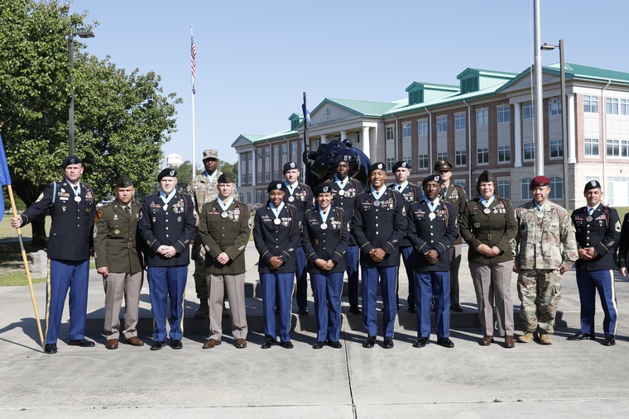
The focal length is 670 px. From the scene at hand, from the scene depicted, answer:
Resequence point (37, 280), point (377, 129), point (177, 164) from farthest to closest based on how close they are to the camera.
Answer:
point (377, 129), point (37, 280), point (177, 164)

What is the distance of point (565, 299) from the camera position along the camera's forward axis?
10265mm

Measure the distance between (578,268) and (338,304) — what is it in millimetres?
2698

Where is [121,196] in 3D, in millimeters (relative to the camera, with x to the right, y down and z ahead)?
(-2123, -148, 7520)

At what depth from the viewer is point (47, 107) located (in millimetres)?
18155

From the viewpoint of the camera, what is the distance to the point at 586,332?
24.3 ft

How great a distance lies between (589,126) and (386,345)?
46183mm

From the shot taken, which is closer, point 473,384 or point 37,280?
point 473,384

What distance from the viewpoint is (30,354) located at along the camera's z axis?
7172 mm

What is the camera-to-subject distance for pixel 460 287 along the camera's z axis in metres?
12.1

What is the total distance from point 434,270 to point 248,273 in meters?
7.64

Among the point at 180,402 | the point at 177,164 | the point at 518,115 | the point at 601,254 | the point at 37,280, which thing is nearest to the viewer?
the point at 180,402

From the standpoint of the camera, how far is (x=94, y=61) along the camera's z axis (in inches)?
1113

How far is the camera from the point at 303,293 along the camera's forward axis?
8602 millimetres

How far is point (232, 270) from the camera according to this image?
24.1ft

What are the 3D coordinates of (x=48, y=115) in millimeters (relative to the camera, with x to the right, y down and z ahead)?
(-7453, -2653, 19225)

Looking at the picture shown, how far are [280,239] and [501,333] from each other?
2.65 meters

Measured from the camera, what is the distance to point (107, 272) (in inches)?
293

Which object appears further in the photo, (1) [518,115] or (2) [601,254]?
(1) [518,115]

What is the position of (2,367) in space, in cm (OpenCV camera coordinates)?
(-296, 150, 659)

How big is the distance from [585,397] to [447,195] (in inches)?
143

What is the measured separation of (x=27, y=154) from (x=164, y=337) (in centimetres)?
1231

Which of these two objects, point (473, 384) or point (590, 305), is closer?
point (473, 384)
